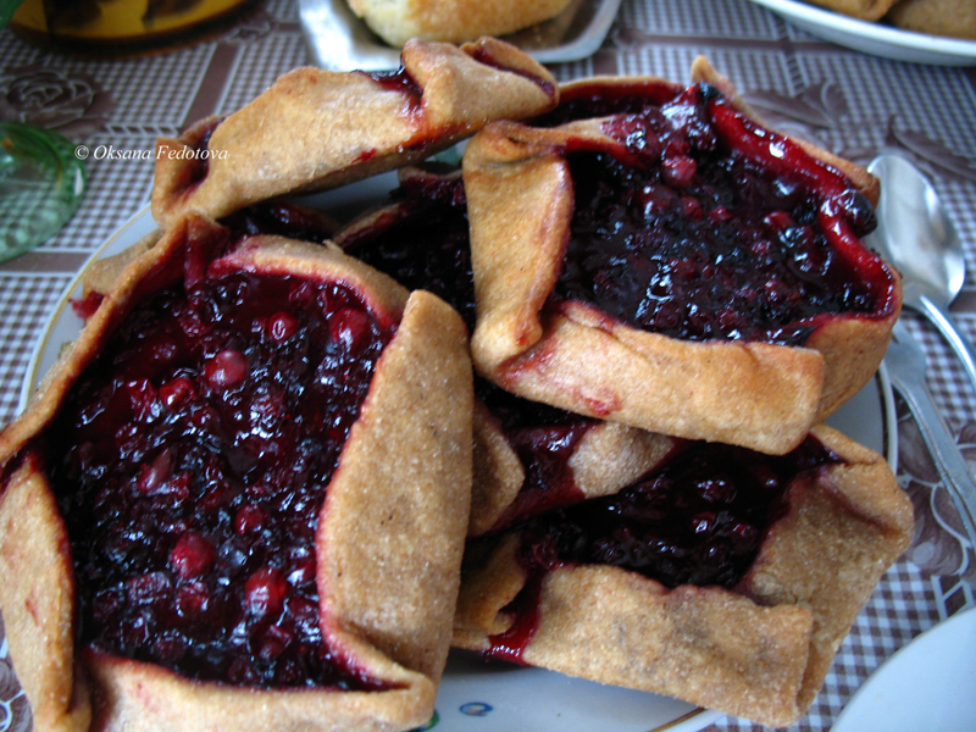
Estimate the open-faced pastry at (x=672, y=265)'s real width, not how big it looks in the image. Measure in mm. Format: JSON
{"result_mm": 115}

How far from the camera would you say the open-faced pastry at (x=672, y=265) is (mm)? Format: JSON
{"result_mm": 245}

